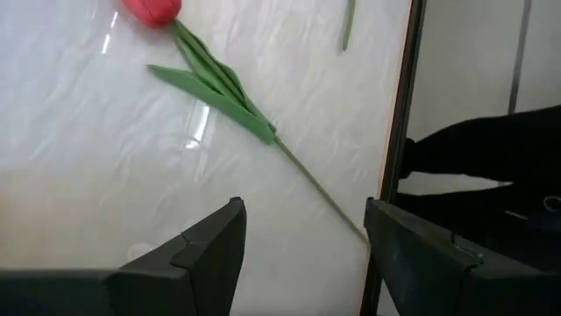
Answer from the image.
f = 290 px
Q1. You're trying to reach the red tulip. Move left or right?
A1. Left, I think.

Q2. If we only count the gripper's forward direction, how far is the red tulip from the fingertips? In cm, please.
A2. 10.5 cm ahead.

